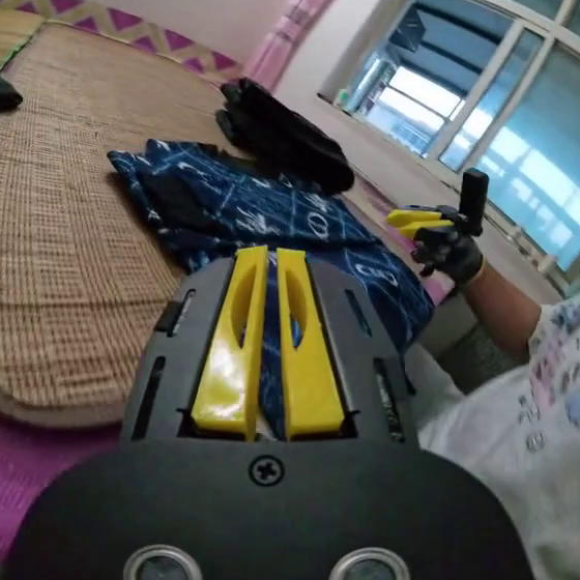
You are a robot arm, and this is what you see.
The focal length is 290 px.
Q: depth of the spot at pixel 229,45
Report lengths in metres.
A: About 1.696 metres
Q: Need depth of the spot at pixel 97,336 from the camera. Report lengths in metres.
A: About 0.196 metres
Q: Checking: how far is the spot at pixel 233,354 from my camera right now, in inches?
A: About 3.2 inches
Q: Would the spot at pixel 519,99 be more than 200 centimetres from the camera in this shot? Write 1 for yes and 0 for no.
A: 0
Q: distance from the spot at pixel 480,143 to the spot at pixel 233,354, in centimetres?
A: About 184.5 centimetres
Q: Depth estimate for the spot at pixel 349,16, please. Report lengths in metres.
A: About 1.431 metres
